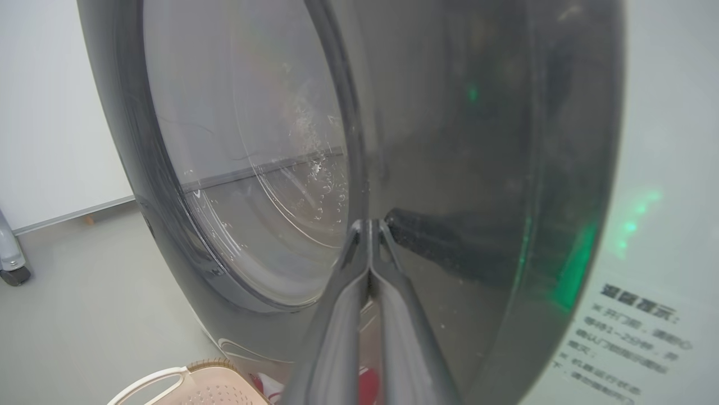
line length the spot at <76, 131> to the spot at <89, 383> (centimeters): 69.6
the spot at <76, 131> depth estimate (centimeters): 76.4
more distant of the spot at <80, 297> / the spot at <80, 216>: spot at <80, 216>
greater camera distance (the spot at <135, 342>, the spot at <59, 273>): spot at <59, 273>
the spot at <81, 158> depth estimate (centimeters): 78.5
depth of the spot at <89, 383> (centimeters): 50.3
the spot at <135, 342> to the spot at <80, 297> dist (centimeters): 27.8
